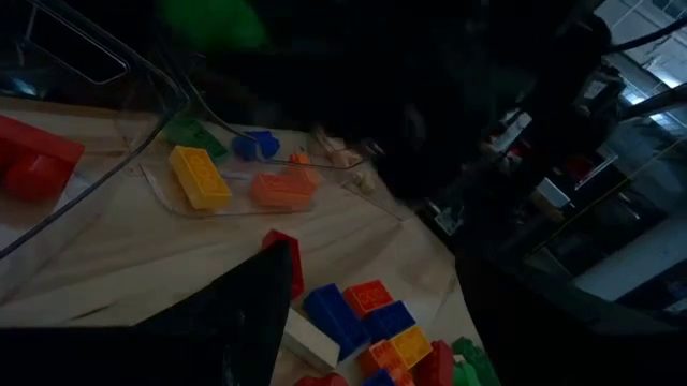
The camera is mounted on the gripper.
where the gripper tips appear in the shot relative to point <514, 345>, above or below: Above.
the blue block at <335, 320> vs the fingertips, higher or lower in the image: Lower.
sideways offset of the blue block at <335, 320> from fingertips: Left by 0.020m.
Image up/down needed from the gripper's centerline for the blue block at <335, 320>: Down.
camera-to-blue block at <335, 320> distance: 0.322m.
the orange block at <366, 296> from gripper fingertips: 0.283m.
